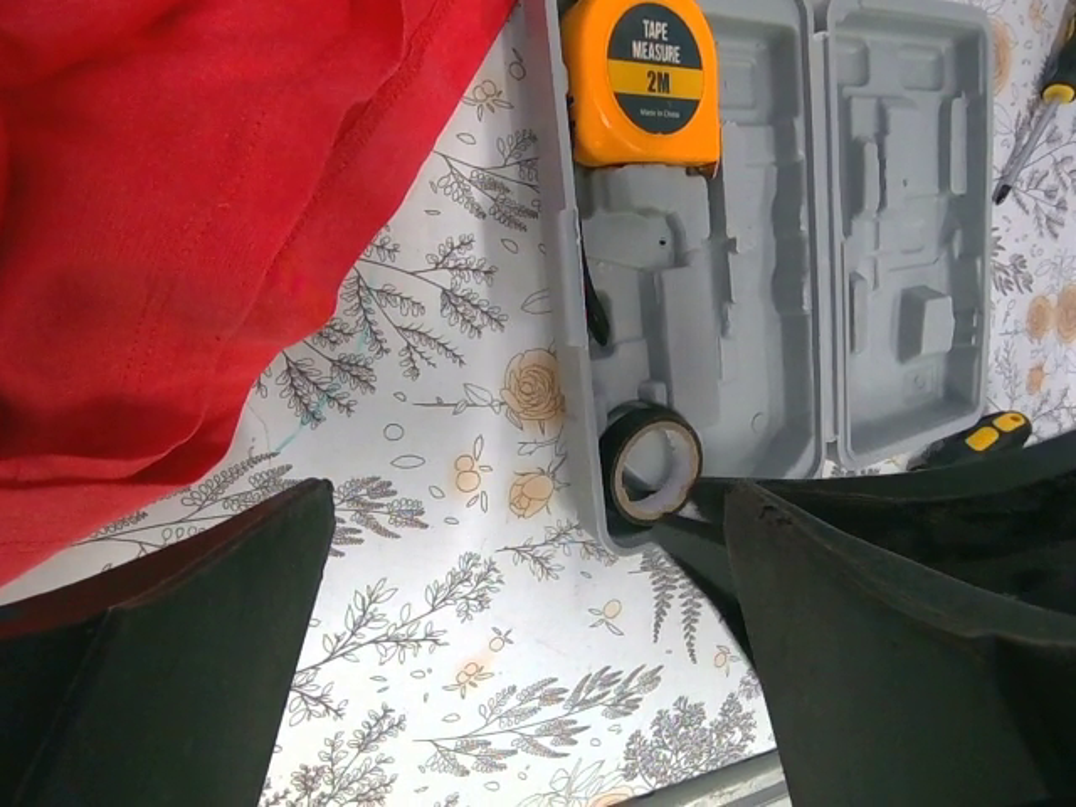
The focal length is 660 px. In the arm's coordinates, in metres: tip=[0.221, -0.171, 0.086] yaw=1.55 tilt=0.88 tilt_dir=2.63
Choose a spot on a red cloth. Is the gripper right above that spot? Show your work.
Red cloth: at (204, 221)
Spot straight below the gripper: (413, 441)
Error right in the picture ≈ -0.060 m
Error up in the picture ≈ 0.062 m
Picture right, in the arm's axes = (cos(yaw), sin(yaw)) = (cos(1.55), sin(1.55)) = (0.021, 1.000)
Picture up, in the arm's axes = (-sin(yaw), cos(yaw)) = (-1.000, 0.021)
Move = error right × picture right + error up × picture up = -0.060 × (0.021, 1.000) + 0.062 × (-1.000, 0.021) = (-0.063, -0.059) m
New position = tip + move = (0.221, -0.171) + (-0.063, -0.059) = (0.158, -0.230) m
Distance to move = √((-0.063)² + (-0.059)²) = 0.086 m
Lined up (within 0.02 m)? 0.086 ≥ 0.02, so no
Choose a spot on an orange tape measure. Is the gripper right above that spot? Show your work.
Orange tape measure: at (639, 76)
Spot straight below the gripper: (413, 441)
Error right in the picture ≈ 0.069 m
Error up in the picture ≈ 0.117 m
Picture right, in the arm's axes = (cos(yaw), sin(yaw)) = (cos(1.55), sin(1.55)) = (0.021, 1.000)
Picture up, in the arm's axes = (-sin(yaw), cos(yaw)) = (-1.000, 0.021)
Move = error right × picture right + error up × picture up = 0.069 × (0.021, 1.000) + 0.117 × (-1.000, 0.021) = (-0.116, 0.071) m
New position = tip + move = (0.221, -0.171) + (-0.116, 0.071) = (0.105, -0.100) m
Distance to move = √((-0.116)² + 0.071²) = 0.136 m
Lined up (within 0.02 m)? 0.136 ≥ 0.02, so no
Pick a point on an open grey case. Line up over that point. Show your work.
Open grey case: at (774, 253)
Spot straight below the gripper: (413, 441)
Error right in the picture ≈ 0.151 m
Error up in the picture ≈ 0.068 m
Picture right, in the arm's axes = (cos(yaw), sin(yaw)) = (cos(1.55), sin(1.55)) = (0.021, 1.000)
Picture up, in the arm's axes = (-sin(yaw), cos(yaw)) = (-1.000, 0.021)
Move = error right × picture right + error up × picture up = 0.151 × (0.021, 1.000) + 0.068 × (-1.000, 0.021) = (-0.065, 0.152) m
New position = tip + move = (0.221, -0.171) + (-0.065, 0.152) = (0.156, -0.019) m
Distance to move = √((-0.065)² + 0.152²) = 0.165 m
Lined up before the move (within 0.02 m)? 0.165 ≥ 0.02, so no
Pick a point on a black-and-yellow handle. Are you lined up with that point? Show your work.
Black-and-yellow handle: at (975, 437)
Spot straight below the gripper: (413, 441)
Error right in the picture ≈ 0.313 m
Error up in the picture ≈ -0.023 m
Picture right, in the arm's axes = (cos(yaw), sin(yaw)) = (cos(1.55), sin(1.55)) = (0.021, 1.000)
Picture up, in the arm's axes = (-sin(yaw), cos(yaw)) = (-1.000, 0.021)
Move = error right × picture right + error up × picture up = 0.313 × (0.021, 1.000) + (-0.023) × (-1.000, 0.021) = (0.030, 0.313) m
New position = tip + move = (0.221, -0.171) + (0.030, 0.313) = (0.251, 0.142) m
Distance to move = √(0.030² + 0.313²) = 0.314 m
Lined up (within 0.02 m)? 0.314 ≥ 0.02, so no
